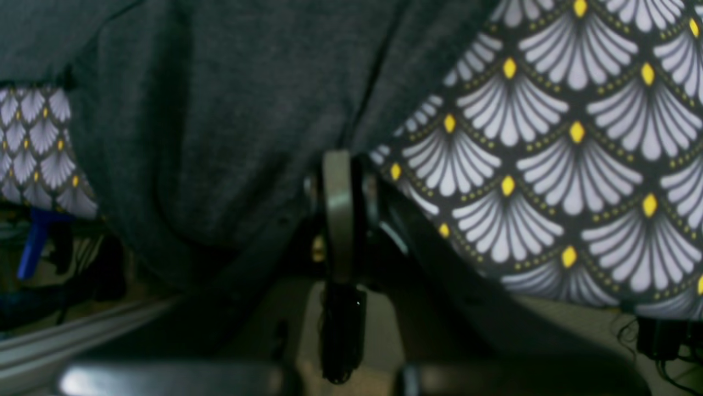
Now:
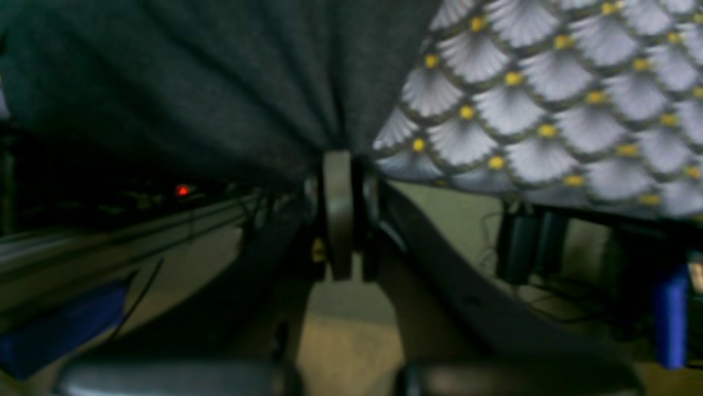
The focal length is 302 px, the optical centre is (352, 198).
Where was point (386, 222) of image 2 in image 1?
on the gripper
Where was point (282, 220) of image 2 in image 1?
on the gripper
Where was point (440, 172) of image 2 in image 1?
[614, 299]
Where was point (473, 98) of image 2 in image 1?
[670, 180]
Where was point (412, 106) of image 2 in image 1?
[556, 198]
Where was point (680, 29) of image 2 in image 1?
out of view
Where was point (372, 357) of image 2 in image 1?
out of view
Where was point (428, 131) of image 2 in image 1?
[588, 235]
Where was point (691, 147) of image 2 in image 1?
out of view
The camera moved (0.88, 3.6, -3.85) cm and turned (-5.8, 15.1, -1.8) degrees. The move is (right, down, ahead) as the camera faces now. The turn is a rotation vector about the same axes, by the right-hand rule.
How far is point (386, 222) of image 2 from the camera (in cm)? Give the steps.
In image 1: it moves with the camera, so can't triangulate
Estimated depth ≈ 8.5 cm
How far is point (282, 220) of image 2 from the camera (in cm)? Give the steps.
In image 1: it moves with the camera, so can't triangulate
Estimated depth ≈ 8.7 cm
